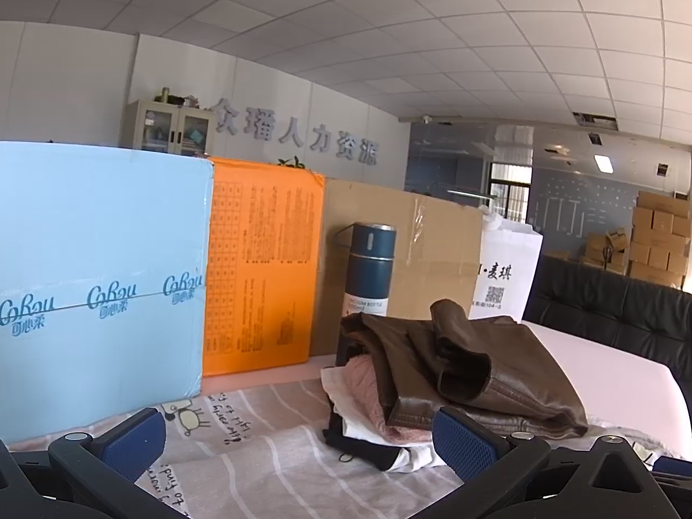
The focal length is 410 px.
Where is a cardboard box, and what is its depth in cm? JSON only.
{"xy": [265, 216], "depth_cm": 53.2}
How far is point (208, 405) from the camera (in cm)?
44.5
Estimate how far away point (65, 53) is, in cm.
283.1
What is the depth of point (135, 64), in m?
3.281
